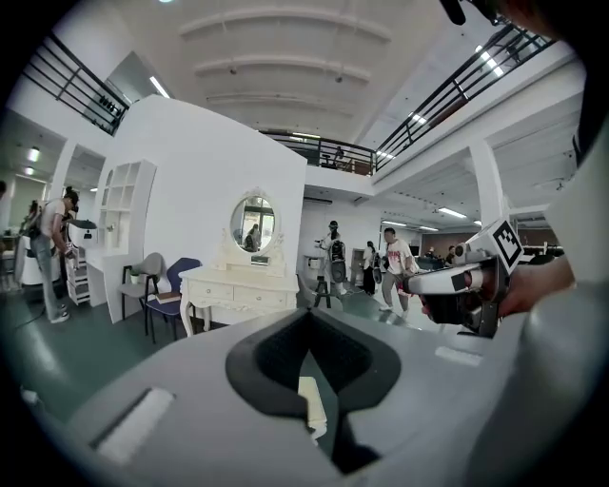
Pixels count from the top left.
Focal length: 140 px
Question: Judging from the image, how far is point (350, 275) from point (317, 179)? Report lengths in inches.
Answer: About 118.8 inches apart.

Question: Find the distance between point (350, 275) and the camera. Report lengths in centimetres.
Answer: Maybe 432.5 centimetres.

